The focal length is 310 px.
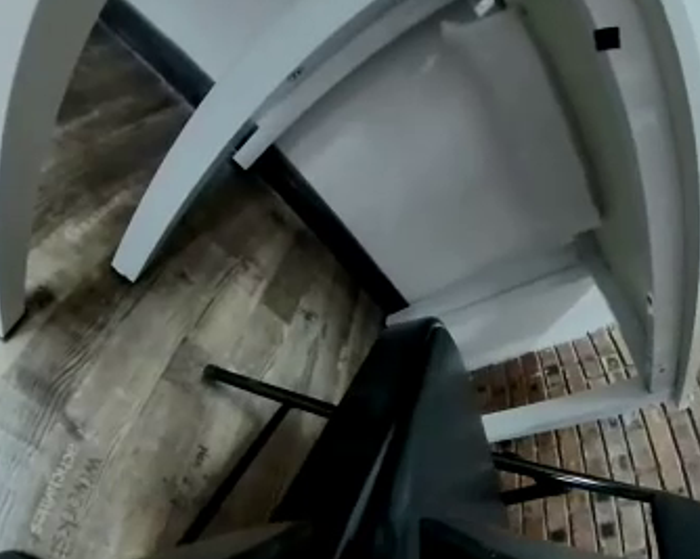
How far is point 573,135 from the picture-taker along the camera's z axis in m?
0.494

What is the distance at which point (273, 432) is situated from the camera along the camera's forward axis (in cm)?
54.7

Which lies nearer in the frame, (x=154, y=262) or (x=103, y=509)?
(x=103, y=509)

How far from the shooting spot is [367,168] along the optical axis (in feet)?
2.787

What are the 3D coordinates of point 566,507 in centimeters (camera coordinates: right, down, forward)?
(50.5, 49.3, 50.3)

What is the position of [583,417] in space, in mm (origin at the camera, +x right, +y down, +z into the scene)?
(451, 241, 476)

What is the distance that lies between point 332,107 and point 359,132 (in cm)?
8.9

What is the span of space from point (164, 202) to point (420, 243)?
28.42 inches

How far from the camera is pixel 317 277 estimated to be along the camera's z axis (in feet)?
2.941

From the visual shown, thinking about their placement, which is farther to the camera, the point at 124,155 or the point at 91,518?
the point at 124,155

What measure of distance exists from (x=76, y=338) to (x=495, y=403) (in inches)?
39.53

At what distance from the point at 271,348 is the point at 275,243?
0.950 ft

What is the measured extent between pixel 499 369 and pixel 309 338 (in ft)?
2.047

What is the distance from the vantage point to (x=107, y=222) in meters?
0.488

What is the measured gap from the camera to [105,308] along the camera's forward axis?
0.425m

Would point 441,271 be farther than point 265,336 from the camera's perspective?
Yes

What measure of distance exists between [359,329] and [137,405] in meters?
0.654

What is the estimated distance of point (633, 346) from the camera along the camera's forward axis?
1.516ft

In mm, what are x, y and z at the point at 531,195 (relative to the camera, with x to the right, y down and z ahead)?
(467, -239, 783)

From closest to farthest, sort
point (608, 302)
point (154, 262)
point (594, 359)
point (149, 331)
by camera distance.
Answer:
point (149, 331) < point (154, 262) < point (608, 302) < point (594, 359)

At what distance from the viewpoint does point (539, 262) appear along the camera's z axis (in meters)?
0.858

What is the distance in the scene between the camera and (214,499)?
0.399 m

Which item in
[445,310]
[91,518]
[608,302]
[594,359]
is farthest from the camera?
[445,310]
